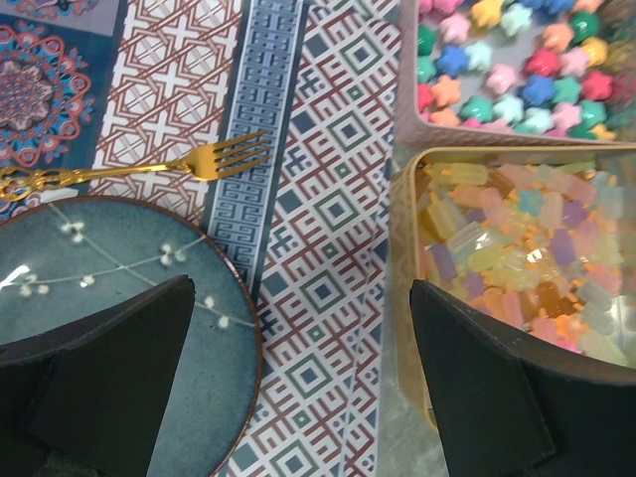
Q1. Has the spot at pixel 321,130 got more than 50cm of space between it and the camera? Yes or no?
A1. No

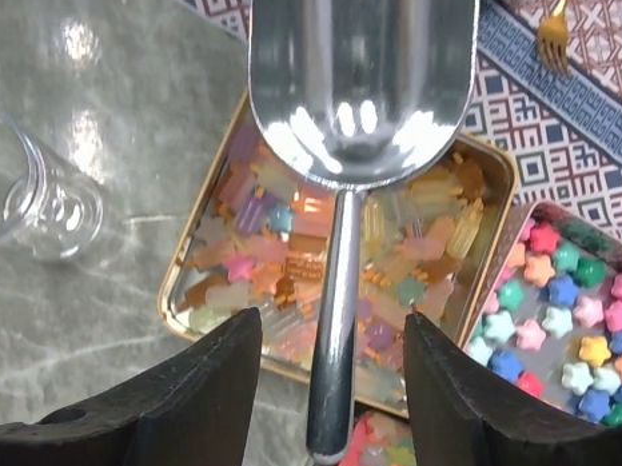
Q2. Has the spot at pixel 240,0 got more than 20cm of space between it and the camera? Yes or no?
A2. Yes

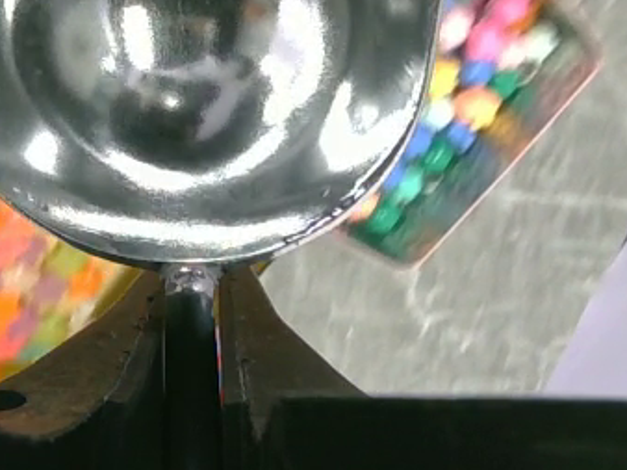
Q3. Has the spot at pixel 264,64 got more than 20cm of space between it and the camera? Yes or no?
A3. No

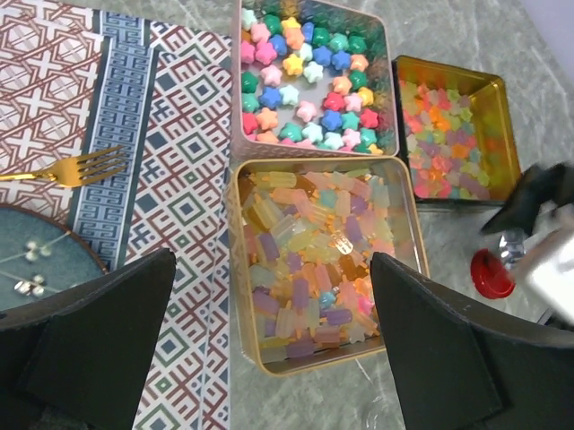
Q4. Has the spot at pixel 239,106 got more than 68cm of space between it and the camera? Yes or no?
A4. No

